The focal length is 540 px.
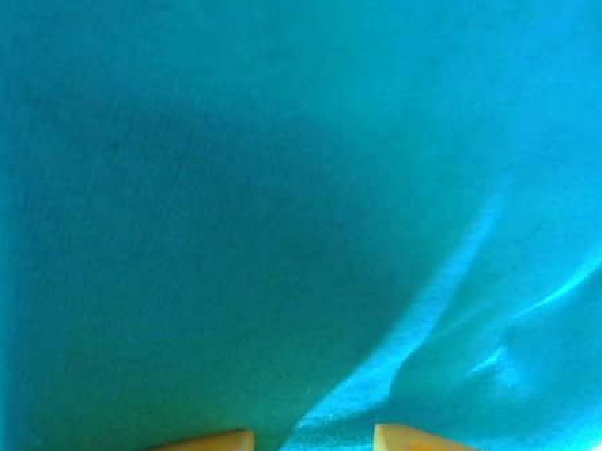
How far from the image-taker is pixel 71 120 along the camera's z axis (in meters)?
0.065

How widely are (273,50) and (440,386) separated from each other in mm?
75

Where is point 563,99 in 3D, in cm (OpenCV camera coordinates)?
(4.9, -2.3, 10.0)

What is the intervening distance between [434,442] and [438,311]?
2.8 centimetres

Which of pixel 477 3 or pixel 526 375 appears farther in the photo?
pixel 526 375

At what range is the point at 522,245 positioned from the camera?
10.7cm

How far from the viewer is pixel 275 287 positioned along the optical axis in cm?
8.5

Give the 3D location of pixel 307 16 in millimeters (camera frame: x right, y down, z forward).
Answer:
(1, -28, 74)

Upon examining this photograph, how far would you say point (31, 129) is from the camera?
64 millimetres

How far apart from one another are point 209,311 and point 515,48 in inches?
2.66

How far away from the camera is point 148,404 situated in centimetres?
7.8

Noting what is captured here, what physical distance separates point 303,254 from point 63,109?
0.040 metres

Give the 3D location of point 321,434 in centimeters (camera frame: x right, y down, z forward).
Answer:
(0.4, 3.9, 9.7)

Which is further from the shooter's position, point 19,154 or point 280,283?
point 280,283

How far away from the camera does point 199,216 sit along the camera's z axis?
7.5 cm

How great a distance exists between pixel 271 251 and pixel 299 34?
0.032m

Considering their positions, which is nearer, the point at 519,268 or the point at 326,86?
the point at 326,86

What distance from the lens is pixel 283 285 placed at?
0.085m

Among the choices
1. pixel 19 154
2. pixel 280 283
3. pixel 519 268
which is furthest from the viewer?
pixel 519 268

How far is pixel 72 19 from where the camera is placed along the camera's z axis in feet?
0.205

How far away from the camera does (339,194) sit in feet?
0.279

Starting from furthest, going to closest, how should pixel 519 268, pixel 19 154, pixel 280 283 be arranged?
pixel 519 268 → pixel 280 283 → pixel 19 154
